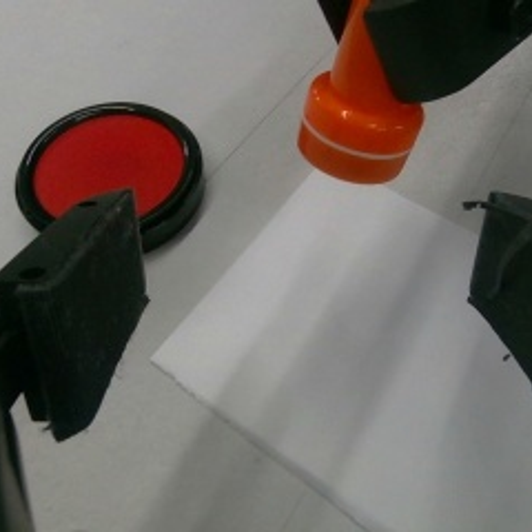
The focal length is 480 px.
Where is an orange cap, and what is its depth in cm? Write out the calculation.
Pixel: (360, 127)
Opposite edges: (321, 74), (420, 124)
Size in the image = sqrt((420 - 321)^2 + (124 - 74)^2) = 111 px
True size ≈ 2.3 cm
Distance = focal length * true size / size in the image = 480 * 2.3 / 111 = 9.9 cm
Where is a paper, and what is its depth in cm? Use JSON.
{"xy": [333, 349], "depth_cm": 15.8}
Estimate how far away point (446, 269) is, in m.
0.175
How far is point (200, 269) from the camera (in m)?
0.173
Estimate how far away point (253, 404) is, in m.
0.149
